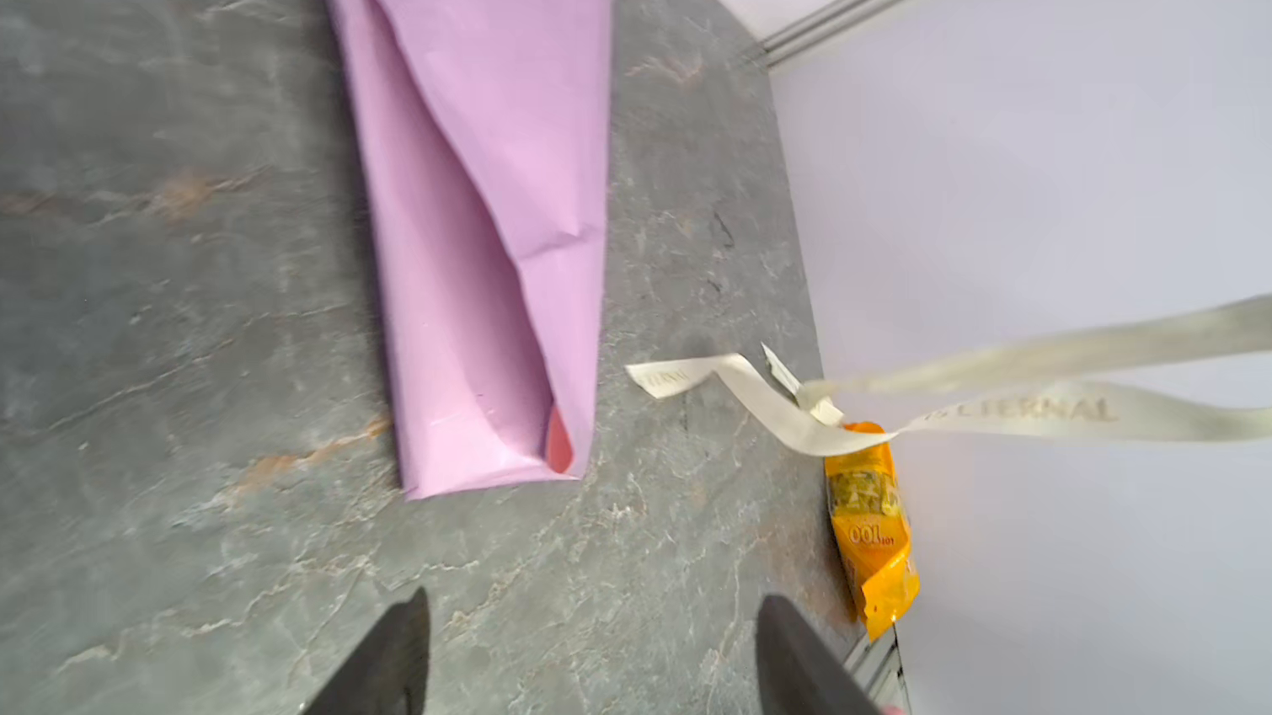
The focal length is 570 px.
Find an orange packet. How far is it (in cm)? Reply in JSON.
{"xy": [872, 531], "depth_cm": 57.7}
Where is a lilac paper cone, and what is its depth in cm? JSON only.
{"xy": [479, 121], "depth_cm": 26.7}
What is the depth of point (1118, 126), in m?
0.604
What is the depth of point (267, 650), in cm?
20.0
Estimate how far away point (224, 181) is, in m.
0.220
